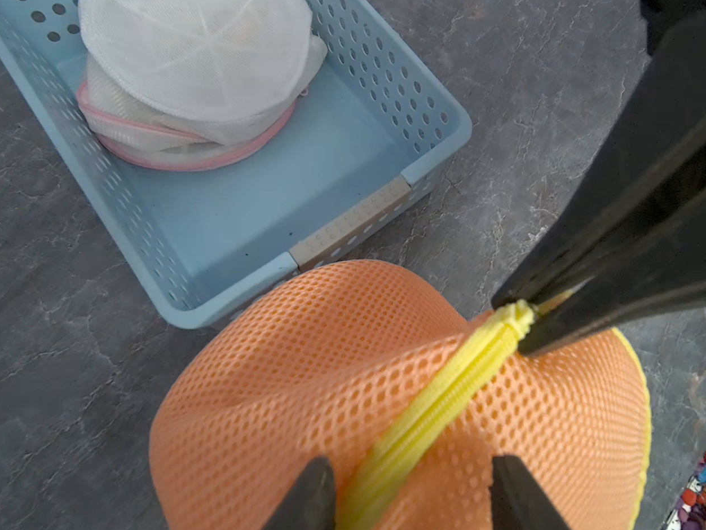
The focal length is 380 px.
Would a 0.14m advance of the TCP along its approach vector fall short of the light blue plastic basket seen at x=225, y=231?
yes
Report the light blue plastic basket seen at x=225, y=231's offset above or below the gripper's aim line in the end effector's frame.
0.023m down
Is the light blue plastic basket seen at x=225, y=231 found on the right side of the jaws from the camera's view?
no
